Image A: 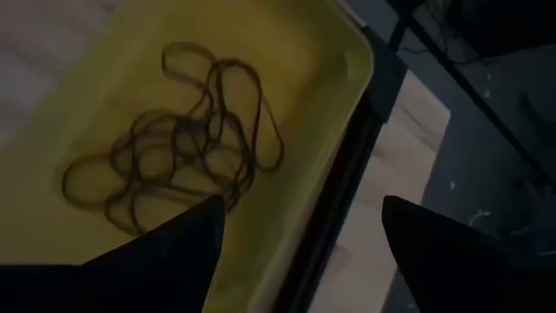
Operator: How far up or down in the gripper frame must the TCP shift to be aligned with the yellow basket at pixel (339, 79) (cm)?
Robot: up: 3.7 centimetres
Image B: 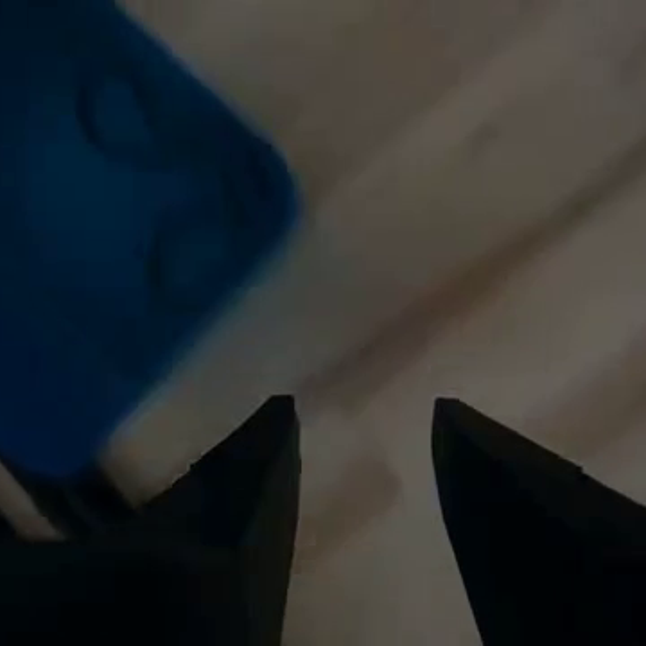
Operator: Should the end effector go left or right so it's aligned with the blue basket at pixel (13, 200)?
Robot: left
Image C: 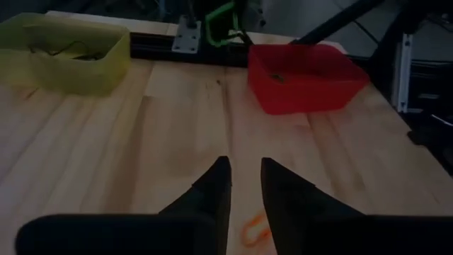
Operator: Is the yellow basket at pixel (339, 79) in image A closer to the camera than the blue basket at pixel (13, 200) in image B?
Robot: yes
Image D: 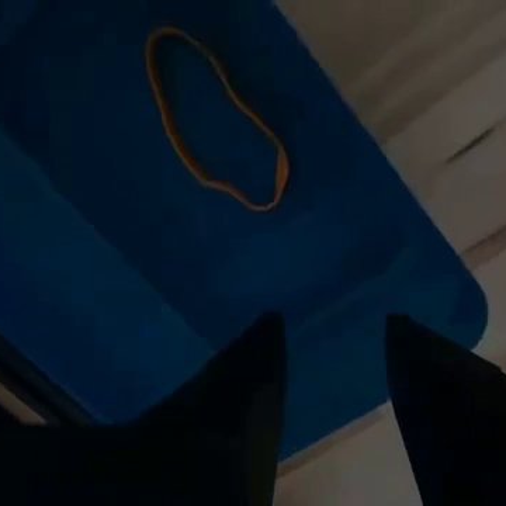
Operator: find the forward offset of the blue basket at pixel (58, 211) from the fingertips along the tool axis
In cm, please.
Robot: 8.8 centimetres
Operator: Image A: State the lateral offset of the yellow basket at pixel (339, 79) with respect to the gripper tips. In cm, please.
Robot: right: 3.1 centimetres
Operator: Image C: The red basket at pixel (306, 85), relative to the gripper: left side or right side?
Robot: right
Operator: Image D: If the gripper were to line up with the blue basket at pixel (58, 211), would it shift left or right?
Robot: left
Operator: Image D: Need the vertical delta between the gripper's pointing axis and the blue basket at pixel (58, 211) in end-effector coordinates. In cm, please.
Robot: up: 0.8 centimetres
